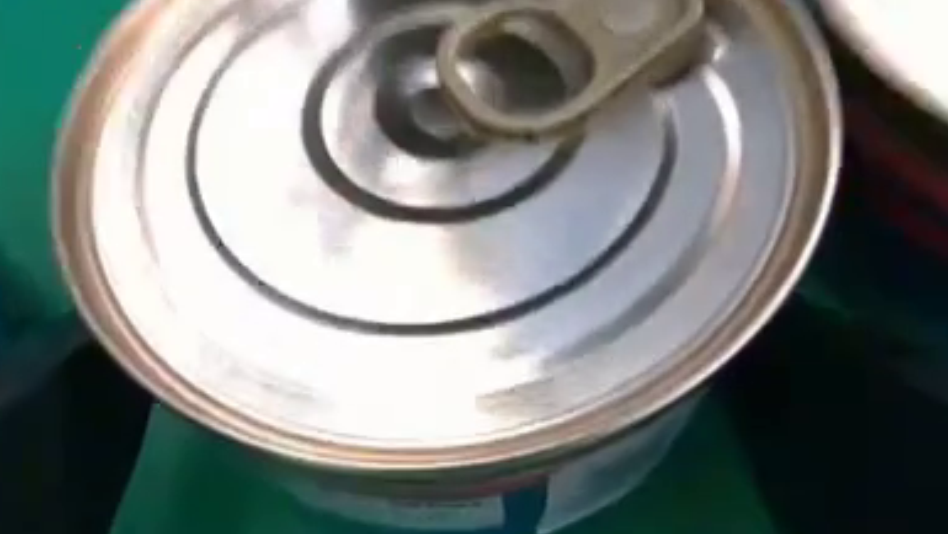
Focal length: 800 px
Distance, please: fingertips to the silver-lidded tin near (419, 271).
The gap is 1.2 in.
